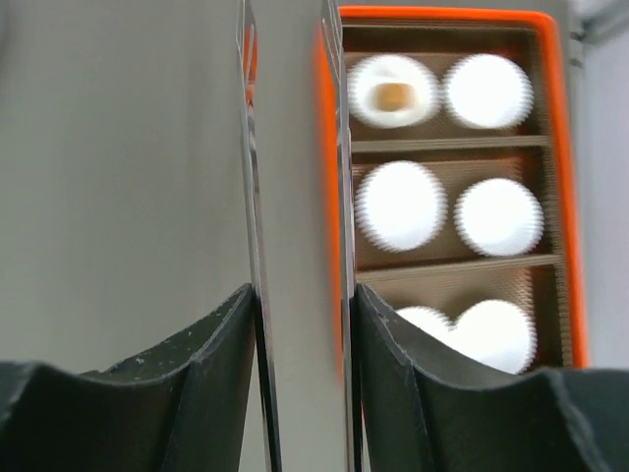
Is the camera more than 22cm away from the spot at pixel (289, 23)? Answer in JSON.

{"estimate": true}

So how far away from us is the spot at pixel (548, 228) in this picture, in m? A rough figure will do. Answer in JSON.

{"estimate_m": 0.34}

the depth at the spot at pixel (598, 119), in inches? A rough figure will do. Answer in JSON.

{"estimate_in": 17}

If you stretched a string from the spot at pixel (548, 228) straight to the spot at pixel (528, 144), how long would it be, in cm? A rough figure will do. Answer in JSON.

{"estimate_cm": 8}

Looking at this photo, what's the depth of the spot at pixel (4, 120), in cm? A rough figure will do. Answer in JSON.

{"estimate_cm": 31}

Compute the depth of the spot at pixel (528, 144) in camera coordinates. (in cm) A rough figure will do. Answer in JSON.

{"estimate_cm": 33}

